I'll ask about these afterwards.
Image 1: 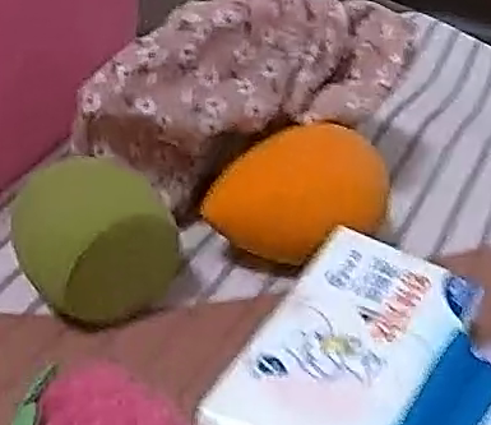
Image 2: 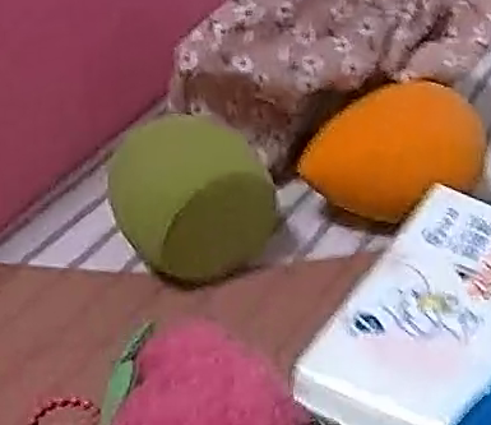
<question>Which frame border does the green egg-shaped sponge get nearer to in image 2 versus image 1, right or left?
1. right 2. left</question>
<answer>1.</answer>
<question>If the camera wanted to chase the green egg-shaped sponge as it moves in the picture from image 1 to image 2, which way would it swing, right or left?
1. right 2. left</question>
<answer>1.</answer>
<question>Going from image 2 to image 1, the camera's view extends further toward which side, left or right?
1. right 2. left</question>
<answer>1.</answer>
